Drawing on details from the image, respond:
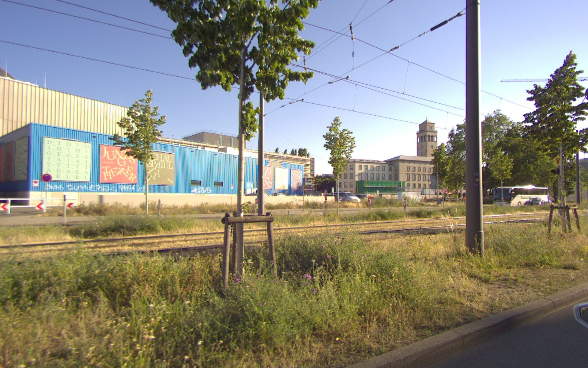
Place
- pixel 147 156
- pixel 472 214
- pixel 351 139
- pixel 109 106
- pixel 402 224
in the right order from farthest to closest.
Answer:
1. pixel 109 106
2. pixel 351 139
3. pixel 402 224
4. pixel 147 156
5. pixel 472 214

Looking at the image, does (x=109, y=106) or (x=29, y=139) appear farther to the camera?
(x=109, y=106)

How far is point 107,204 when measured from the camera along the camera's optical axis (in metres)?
22.0

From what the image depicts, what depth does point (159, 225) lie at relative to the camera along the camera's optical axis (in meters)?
12.2

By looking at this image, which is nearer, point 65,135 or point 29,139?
point 29,139

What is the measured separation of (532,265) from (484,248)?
114 cm

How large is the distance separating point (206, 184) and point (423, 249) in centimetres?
4412

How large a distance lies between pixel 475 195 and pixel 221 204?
79.1 ft

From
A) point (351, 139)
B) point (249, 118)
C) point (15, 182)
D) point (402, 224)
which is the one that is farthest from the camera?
point (15, 182)

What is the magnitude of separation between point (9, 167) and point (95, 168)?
28.8 feet

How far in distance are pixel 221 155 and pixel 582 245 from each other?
157 ft

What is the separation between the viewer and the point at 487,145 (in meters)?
74.8

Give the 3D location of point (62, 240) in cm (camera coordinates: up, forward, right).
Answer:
(-165, 955, -741)

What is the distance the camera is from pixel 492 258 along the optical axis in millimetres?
6228

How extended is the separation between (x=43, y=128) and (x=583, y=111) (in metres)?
41.5

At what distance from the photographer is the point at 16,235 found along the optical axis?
31.6 feet

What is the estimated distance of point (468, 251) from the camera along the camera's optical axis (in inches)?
268

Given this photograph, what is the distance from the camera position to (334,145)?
18872mm

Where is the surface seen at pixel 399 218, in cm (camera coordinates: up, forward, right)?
(-186, 1828, 625)

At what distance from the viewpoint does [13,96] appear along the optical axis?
144 ft

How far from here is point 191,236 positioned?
10.3 metres

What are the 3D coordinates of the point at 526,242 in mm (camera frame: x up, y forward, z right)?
(-1327, 7361, 5614)

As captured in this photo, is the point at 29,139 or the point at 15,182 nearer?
the point at 29,139
